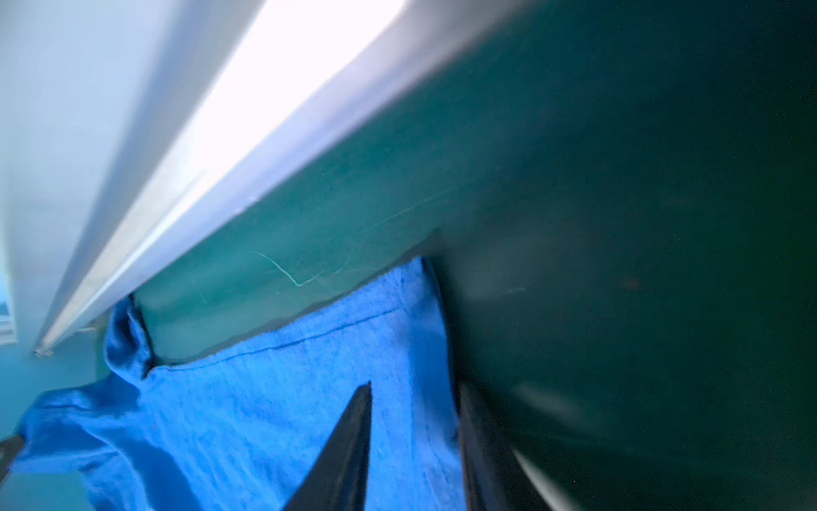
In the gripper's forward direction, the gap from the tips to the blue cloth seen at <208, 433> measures 72 millimetres.
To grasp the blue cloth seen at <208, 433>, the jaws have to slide left.
